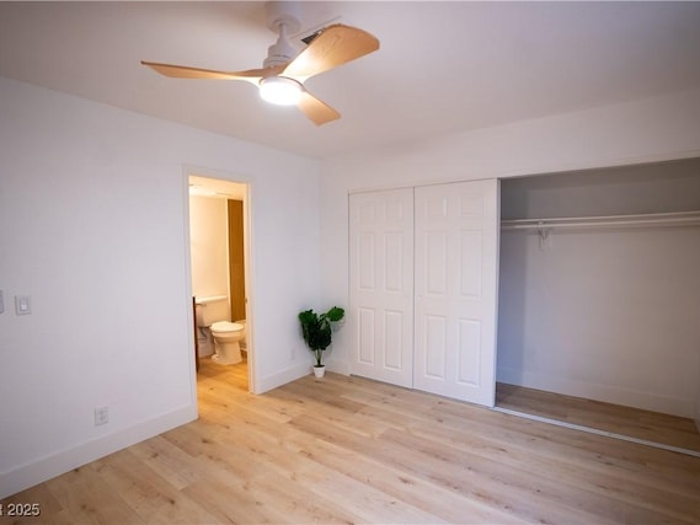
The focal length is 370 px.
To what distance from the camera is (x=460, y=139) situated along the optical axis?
3.32 m

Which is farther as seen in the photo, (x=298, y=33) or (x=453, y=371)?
(x=453, y=371)

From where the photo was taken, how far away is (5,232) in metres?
2.28

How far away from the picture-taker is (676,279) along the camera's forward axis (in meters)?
3.03

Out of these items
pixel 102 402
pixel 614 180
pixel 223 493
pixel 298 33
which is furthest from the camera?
pixel 614 180

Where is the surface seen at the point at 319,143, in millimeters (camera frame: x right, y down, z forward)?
(-296, -1175, 3651)

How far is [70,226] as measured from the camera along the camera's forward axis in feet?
8.32

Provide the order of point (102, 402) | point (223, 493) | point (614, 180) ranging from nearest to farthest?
point (223, 493)
point (102, 402)
point (614, 180)

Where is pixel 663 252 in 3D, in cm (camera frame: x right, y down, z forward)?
(269, -9, 306)

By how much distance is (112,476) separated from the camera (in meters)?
2.47

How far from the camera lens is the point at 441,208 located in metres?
3.50

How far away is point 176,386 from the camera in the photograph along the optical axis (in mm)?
3126

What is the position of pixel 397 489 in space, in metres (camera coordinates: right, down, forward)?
(0.30, 1.40, 2.26)

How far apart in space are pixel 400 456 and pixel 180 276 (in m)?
2.23

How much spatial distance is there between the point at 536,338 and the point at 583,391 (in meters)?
0.62

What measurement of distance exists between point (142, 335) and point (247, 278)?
1065 millimetres

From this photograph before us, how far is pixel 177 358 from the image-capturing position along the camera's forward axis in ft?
10.3

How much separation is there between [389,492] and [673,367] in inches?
107

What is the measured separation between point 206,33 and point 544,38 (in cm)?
164

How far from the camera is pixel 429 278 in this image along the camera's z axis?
362cm

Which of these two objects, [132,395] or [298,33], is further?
[132,395]

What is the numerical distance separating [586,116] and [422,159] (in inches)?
53.9

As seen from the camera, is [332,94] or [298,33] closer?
[298,33]
